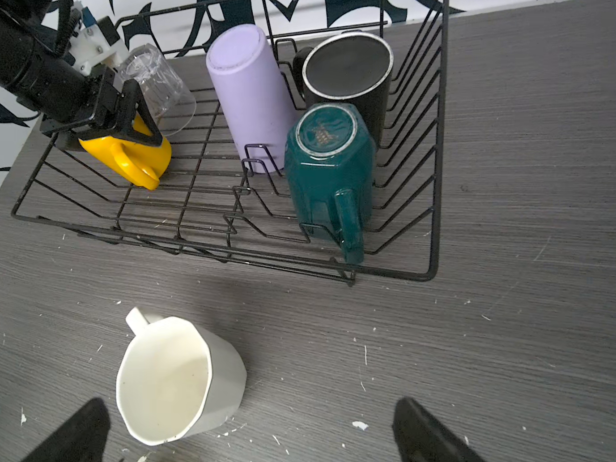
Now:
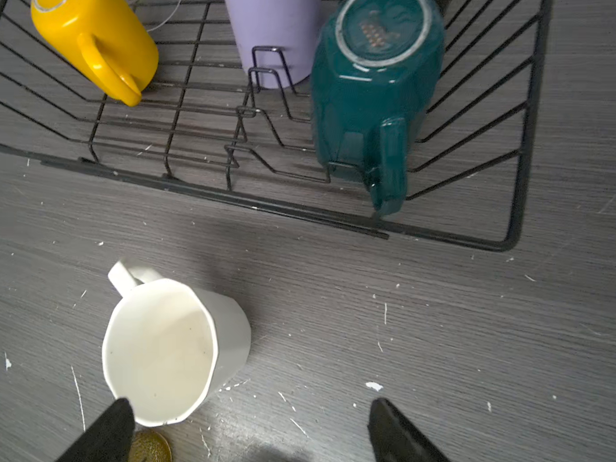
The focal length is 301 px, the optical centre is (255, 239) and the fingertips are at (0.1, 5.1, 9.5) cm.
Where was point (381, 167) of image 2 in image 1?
[341, 226]
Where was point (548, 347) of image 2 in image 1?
[511, 380]
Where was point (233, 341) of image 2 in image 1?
[227, 374]
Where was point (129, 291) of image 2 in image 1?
[142, 329]
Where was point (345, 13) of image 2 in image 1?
[301, 124]
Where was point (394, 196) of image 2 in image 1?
[354, 248]
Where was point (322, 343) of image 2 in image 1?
[311, 385]
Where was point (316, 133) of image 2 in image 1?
[294, 204]
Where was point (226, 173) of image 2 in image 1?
[226, 239]
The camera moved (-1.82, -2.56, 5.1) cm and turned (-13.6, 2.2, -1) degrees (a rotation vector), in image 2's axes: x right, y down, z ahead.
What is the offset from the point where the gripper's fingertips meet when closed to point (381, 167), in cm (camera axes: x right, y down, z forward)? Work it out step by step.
Same point in image 1: (341, 226)
Lens distortion: small
Without the rotation = (341, 226) rotated by (13.6, -2.2, 1) degrees = (333, 154)
Parallax in x = 333 − 381 = -48 px
Pixels from centre = 333 − 255 = 78 px
Depth = (focal length × move right − pixels from centre × move ahead) / parallax = (301 × (-1.82) − 78 × 5.1) / (-48) = (-547.82 − 397.8) / (-48) = -945.62 / (-48) = 19.7 cm
Right of the camera ≈ 8.3 cm
Down from the camera ≈ -4.4 cm
Offset = (right, down, depth) − fingertips = (8.3, -4.4, 19.7) − (0.1, 5.1, 9.5) = (8.2, -9.5, 10.2) cm
Between the fingers? no
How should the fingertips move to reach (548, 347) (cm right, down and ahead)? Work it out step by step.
Same point in image 1: (511, 380)
Lens distortion: small
Without the rotation = (511, 380) rotated by (13.6, -2.2, 1) degrees = (472, 301)
Parallax in x = 472 − 548 = -76 px
Pixels from centre = 472 − 255 = 217 px
Depth = (focal length × move right − pixels from centre × move ahead) / parallax = (301 × (-1.82) − 217 × 5.1) / (-76) = (-547.82 − 1106.7) / (-76) = -1654.52 / (-76) = 21.8 cm
Right of the camera ≈ 21.3 cm
Down from the camera ≈ 7.3 cm
Offset = (right, down, depth) − fingertips = (21.3, 7.3, 21.8) − (0.1, 5.1, 9.5) = (21.2, 2.2, 12.3) cm
Between the fingers? no
